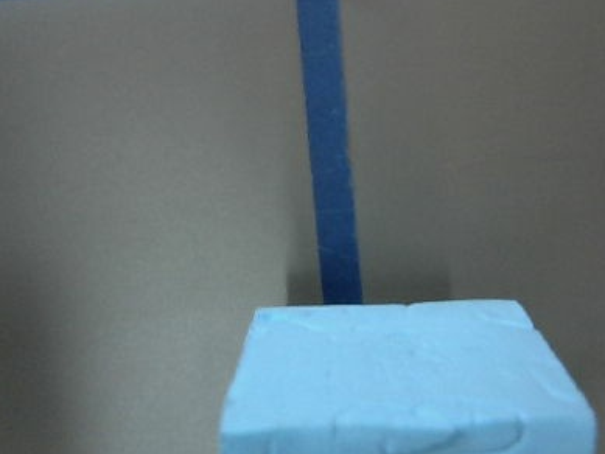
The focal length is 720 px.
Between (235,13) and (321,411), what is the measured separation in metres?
0.100

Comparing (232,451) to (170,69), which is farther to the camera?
(170,69)

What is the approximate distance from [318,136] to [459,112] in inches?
1.36

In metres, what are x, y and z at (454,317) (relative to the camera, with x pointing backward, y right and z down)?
(-0.156, 0.033, 0.020)

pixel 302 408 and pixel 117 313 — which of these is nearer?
pixel 302 408

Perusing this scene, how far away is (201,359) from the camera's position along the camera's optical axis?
18.9 cm

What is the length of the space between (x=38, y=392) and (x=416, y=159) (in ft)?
0.382

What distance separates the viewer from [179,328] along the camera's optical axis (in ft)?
0.617

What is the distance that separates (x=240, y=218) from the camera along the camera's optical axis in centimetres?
18.2

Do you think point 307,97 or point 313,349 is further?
point 307,97

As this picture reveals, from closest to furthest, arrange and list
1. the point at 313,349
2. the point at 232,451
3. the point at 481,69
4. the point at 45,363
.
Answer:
the point at 232,451 < the point at 313,349 < the point at 481,69 < the point at 45,363

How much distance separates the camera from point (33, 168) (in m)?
0.185

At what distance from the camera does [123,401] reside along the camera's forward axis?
0.193 meters

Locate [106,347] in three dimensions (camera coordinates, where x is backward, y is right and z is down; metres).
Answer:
(-0.191, -0.051, 0.031)

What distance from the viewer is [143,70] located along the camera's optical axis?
0.178 m

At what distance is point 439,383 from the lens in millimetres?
126

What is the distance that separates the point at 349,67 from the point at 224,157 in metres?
0.037

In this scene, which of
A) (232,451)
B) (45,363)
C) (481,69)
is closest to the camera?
(232,451)

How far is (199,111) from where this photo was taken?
17.8 cm

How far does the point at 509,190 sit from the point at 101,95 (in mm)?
102

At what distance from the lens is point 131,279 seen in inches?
7.37

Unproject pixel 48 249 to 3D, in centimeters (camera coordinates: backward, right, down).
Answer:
(-18.8, -6.5, 0.6)
